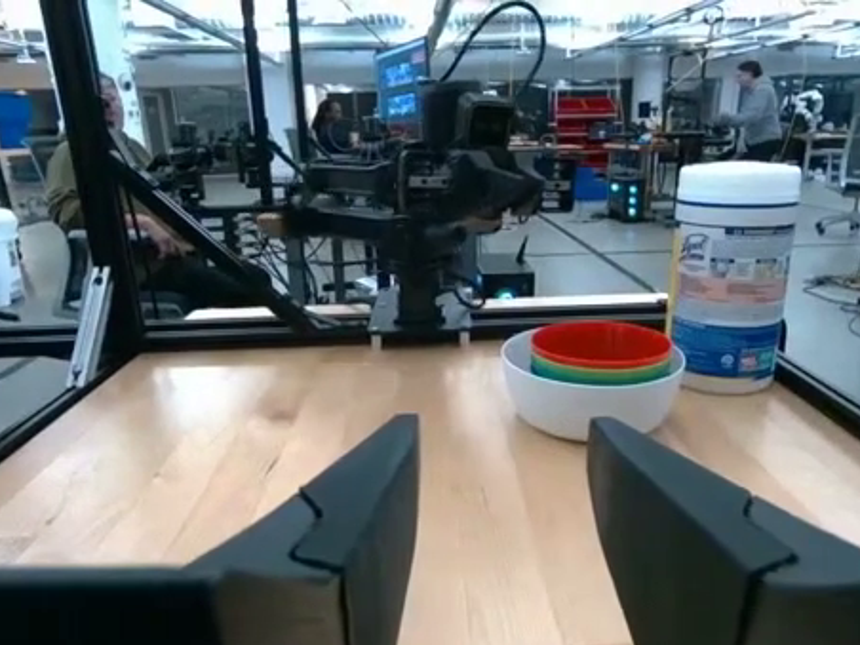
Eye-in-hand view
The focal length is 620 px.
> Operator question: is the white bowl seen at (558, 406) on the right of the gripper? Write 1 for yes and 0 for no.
1
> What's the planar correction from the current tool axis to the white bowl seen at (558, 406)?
Right 77 millimetres, down 173 millimetres.
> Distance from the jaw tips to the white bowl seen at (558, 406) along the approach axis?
About 365 millimetres.
